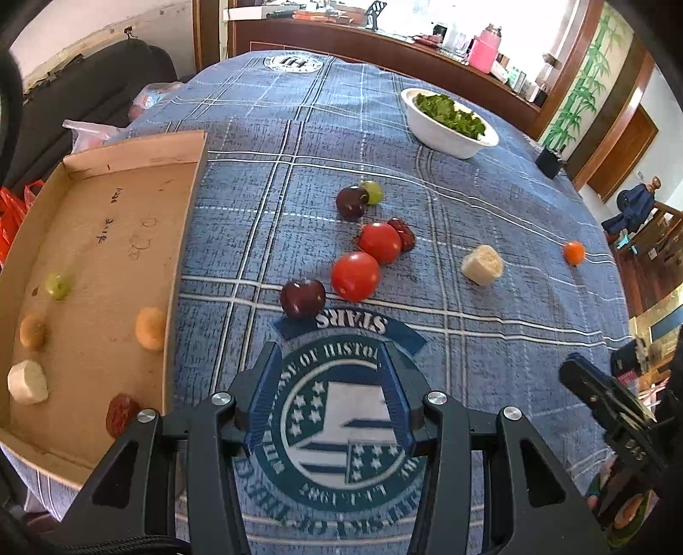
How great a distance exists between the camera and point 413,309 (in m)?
0.191

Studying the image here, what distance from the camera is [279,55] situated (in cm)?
42.8

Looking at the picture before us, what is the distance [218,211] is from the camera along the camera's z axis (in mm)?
210

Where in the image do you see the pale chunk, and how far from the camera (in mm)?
(482,264), 193 mm

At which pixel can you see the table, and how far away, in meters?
[491, 354], 0.180 meters

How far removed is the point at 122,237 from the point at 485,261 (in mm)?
313

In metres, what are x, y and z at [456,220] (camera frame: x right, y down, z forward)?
(0.131, -0.061, 0.243)

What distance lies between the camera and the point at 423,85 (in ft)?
1.460

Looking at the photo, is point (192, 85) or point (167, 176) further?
point (192, 85)

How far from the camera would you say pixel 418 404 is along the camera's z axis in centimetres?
7.4

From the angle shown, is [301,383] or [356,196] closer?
[301,383]

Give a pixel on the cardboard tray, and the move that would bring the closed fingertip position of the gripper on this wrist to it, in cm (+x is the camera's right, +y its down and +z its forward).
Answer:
[184,222], offset (-9.8, -7.4, 2.6)

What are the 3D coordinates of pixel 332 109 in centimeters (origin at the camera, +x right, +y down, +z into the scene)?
(0.5, -24.8, 32.6)

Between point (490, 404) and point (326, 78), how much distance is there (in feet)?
1.809

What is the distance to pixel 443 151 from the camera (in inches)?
11.75

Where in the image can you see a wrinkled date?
(403, 233)

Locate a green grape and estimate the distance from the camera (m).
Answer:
[372, 190], 0.225 m

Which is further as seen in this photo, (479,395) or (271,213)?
(271,213)

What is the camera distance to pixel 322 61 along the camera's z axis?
437 mm

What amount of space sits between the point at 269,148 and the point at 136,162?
6.11 inches

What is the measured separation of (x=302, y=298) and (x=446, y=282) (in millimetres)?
125

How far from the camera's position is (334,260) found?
0.660 feet
